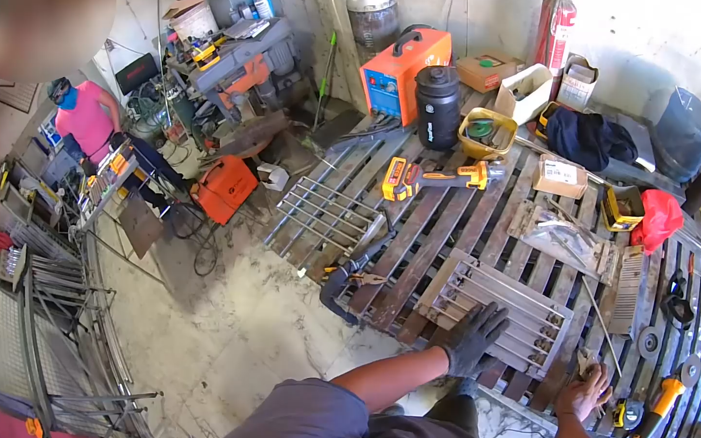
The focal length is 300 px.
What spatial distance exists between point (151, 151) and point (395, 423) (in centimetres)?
253.8

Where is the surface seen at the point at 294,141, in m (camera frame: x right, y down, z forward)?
(-0.411, -0.553, 2.091)

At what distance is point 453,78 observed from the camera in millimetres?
740

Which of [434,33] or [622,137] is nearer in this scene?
[622,137]

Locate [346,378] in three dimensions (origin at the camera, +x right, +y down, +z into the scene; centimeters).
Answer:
(-1.4, 26.7, 44.8)

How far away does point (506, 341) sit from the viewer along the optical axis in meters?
0.590

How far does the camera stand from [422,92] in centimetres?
78.7

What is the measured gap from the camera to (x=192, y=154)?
8.822 ft

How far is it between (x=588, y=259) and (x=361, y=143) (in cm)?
82.4

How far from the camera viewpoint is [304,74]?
200.4 cm

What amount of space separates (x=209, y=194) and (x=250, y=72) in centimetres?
96.0

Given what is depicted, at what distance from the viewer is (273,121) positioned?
149.4 centimetres

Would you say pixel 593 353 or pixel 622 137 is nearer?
pixel 593 353

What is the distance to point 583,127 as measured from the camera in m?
0.744

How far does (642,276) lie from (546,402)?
1.436 ft

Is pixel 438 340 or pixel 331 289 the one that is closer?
pixel 438 340

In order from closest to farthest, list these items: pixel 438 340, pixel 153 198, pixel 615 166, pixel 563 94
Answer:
pixel 438 340
pixel 615 166
pixel 563 94
pixel 153 198

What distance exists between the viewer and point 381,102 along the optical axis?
1004 millimetres

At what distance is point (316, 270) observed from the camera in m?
0.819

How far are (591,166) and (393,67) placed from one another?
2.395 feet

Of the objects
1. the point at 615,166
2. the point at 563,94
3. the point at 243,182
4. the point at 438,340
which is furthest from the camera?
the point at 243,182

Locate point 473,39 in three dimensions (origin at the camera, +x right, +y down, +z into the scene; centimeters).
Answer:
(57.7, -87.6, 116.5)

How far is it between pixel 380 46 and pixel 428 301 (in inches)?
41.60
